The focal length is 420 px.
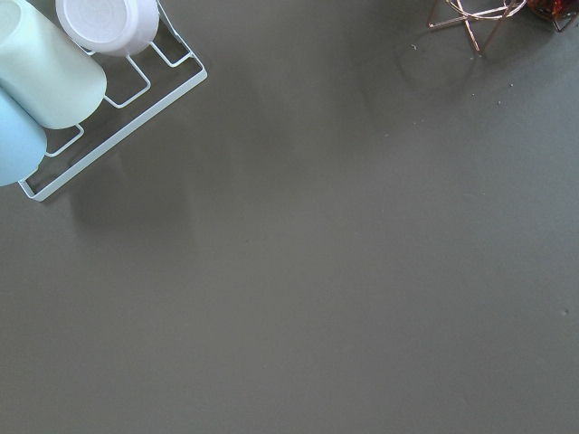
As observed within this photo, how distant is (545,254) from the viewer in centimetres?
39.6

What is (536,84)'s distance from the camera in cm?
43.4

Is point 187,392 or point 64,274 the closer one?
point 187,392

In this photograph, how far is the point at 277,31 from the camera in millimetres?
467

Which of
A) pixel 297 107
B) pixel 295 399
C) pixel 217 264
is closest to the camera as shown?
pixel 295 399

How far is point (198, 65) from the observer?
1.519 feet

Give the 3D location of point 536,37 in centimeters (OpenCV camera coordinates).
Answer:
(26.1, -19.3, 44.4)

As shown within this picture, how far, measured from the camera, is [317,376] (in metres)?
0.392

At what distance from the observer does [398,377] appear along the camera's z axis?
0.386 meters

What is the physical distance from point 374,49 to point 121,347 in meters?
0.403

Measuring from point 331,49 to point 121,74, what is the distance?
0.765ft

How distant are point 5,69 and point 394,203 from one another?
348mm

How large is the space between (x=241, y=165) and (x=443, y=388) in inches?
11.36

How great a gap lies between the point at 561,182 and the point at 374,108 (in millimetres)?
197

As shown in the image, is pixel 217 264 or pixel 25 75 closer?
pixel 25 75

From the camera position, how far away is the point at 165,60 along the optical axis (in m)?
0.442

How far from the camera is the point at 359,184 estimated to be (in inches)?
16.75

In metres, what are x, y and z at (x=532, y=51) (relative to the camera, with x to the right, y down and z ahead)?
(0.255, -0.178, 0.442)

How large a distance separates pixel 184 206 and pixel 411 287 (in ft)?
0.787

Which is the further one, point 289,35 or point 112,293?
point 289,35

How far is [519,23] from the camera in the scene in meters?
0.449

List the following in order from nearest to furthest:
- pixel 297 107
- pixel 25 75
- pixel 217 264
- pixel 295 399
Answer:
pixel 25 75, pixel 295 399, pixel 217 264, pixel 297 107

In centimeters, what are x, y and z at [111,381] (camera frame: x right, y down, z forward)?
(-17.1, 15.5, 40.4)
